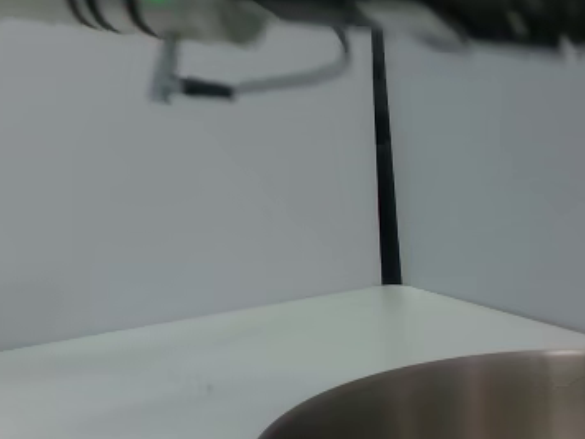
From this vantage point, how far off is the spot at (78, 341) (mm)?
817 mm
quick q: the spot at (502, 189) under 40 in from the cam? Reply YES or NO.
YES
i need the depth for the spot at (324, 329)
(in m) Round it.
0.81 m
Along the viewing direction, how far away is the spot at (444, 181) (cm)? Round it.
86 cm
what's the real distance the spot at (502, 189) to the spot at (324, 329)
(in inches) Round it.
7 in
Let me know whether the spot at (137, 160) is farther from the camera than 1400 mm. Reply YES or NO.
NO
